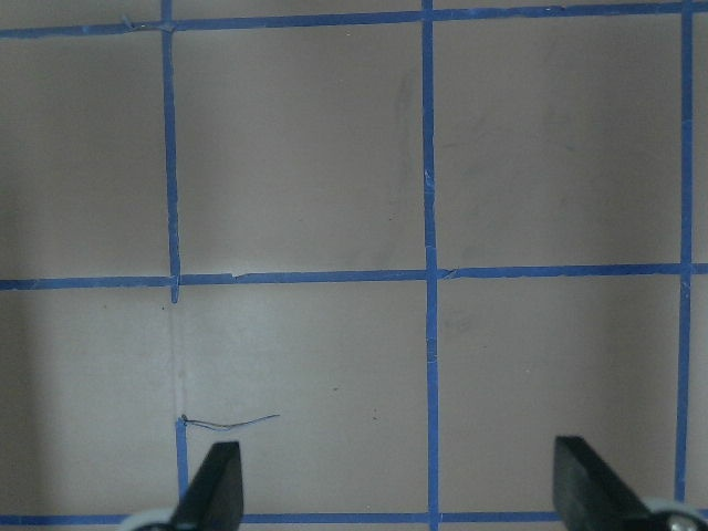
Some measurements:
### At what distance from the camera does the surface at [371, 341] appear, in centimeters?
About 49.6 cm.

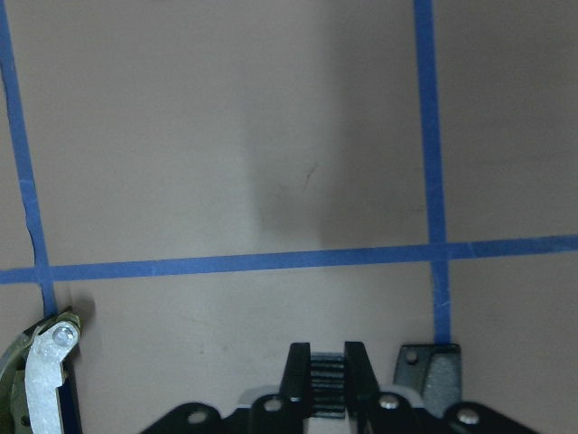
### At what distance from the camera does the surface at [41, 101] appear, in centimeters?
About 24.5 cm.

